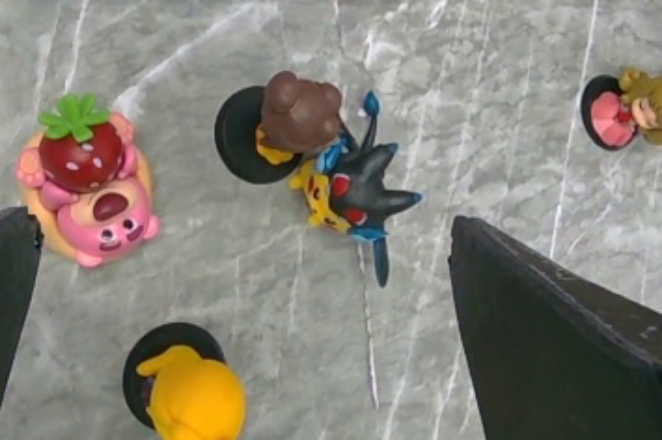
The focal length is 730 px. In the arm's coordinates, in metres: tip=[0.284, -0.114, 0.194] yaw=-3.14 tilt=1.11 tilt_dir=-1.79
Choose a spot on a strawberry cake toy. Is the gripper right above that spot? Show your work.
Strawberry cake toy: pixel (84, 179)
Spot straight below the gripper: (99, 247)
Offset right in the image ~ -0.010 m
Offset up in the image ~ 0.024 m
Image right, in the arm's axes = (cos(yaw), sin(yaw)) = (cos(-3.14), sin(-3.14)) = (-1.000, -0.002)
Image up, in the arm's axes = (-sin(yaw), cos(yaw)) = (0.002, -1.000)
Move = offset right * image right + offset up * image up = -0.010 * (-1.000, -0.002) + 0.024 * (0.002, -1.000) = (0.010, -0.024) m
Goal = tip + move = (0.284, -0.114) + (0.010, -0.024) = (0.294, -0.138) m
Length of the move = sqrt(0.010**2 + (-0.024)**2) = 0.026 m
Lined up (within 0.02 m)? 0.026 >= 0.02, so no
